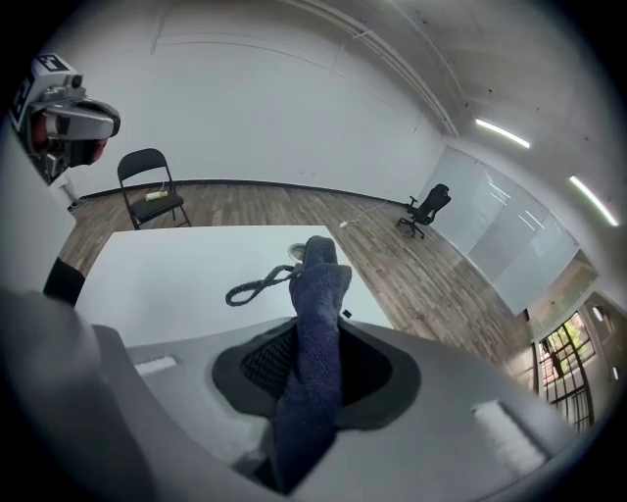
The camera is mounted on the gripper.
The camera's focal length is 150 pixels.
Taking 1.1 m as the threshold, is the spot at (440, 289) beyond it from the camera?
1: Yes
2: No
1
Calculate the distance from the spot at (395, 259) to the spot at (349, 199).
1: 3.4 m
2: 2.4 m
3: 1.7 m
3
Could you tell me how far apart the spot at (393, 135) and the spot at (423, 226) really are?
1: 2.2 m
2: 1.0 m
1
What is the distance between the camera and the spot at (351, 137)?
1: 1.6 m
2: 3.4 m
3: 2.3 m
3
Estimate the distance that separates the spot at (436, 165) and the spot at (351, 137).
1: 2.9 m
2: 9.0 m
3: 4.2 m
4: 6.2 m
1
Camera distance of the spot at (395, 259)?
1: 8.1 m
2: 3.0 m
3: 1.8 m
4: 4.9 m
3
